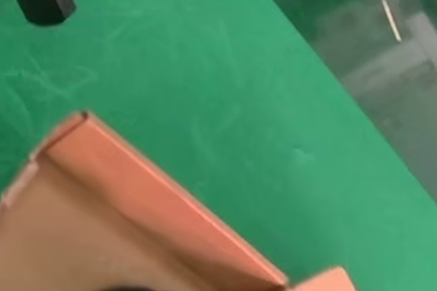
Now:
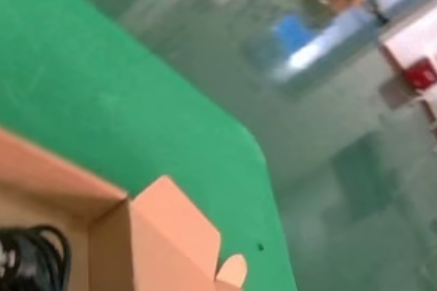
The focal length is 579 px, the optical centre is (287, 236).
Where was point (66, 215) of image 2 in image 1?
[211, 286]
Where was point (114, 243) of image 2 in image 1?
out of view
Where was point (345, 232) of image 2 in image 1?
out of view
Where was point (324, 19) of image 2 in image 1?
out of view
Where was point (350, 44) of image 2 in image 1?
out of view
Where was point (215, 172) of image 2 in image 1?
[401, 266]
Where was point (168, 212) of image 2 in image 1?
out of view
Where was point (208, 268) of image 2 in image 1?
out of view
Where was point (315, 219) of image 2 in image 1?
out of view
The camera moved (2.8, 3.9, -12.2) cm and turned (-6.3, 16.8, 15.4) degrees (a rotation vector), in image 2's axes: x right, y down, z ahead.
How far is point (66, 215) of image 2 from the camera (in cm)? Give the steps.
Same point in image 1: (211, 286)
Lens distortion: small
Without the rotation = (211, 286) rotated by (6.3, -16.8, -15.4) degrees = (38, 268)
Disparity in y = 268 - 215 = 53 px
Pixels from centre = 268 - 236 = 32 px
Depth = (focal length * move down - pixels from centre * move ahead) / disparity = (579 * 3.9 - 32 * (-12.2)) / 53 = (2258.1 - (-390.4)) / 53 = 2648.5 / 53 = 50.0 cm
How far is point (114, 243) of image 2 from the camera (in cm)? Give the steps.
Same point in image 1: out of view, so can't triangulate
Depth: about 49.5 cm
